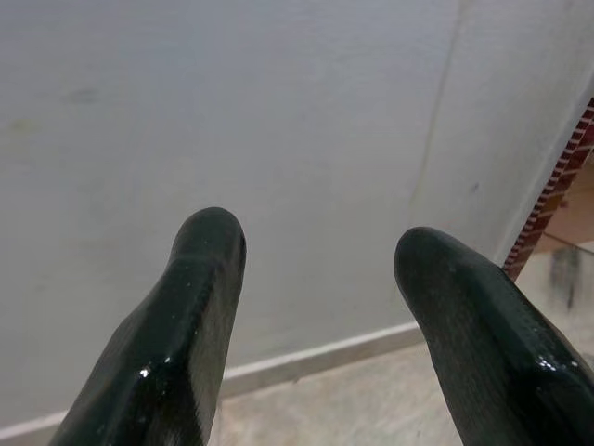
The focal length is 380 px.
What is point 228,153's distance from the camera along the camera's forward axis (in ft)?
1.660

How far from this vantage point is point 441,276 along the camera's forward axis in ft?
0.268

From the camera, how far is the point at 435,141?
619mm

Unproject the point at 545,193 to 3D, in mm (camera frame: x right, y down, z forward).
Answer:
(516, -59, 781)

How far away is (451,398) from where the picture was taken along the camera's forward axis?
0.253ft

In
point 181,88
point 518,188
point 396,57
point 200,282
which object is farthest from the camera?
point 518,188

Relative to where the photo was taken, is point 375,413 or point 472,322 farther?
point 375,413

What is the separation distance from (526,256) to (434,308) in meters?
0.962

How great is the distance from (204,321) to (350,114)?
508 mm

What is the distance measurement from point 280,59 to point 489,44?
315 mm

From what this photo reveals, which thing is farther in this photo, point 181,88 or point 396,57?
point 396,57

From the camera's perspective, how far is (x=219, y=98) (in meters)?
0.459

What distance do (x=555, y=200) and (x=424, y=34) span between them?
0.522 m

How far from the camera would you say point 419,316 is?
94 millimetres

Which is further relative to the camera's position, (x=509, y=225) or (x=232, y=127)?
(x=509, y=225)

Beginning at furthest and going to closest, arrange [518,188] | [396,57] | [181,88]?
[518,188]
[396,57]
[181,88]

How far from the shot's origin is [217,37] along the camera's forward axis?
0.419m

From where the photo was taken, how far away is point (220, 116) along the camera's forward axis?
0.472m

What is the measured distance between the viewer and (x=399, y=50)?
19.76 inches

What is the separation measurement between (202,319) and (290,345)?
2.648 feet

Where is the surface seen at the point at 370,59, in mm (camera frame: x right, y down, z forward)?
(95, -214, 496)

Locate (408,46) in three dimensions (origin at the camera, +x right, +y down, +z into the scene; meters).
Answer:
(0.148, -0.235, 0.503)

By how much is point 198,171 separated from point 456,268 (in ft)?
1.527
